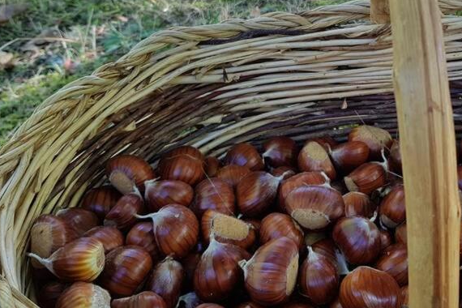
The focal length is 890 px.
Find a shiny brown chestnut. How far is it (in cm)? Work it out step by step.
Pixel: (75, 260)
Edge pixels: (30, 257), (104, 256)
Apparent size = sqrt((104 - 30)**2 + (257 - 256)**2) = 74 px
Actual size ~ 3.6 cm
Depth = focal length * actual size / apparent size = 890 * 3.6 / 74 = 43.3 cm
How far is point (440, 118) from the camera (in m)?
0.34
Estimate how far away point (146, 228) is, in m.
0.47
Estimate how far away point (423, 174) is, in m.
0.34
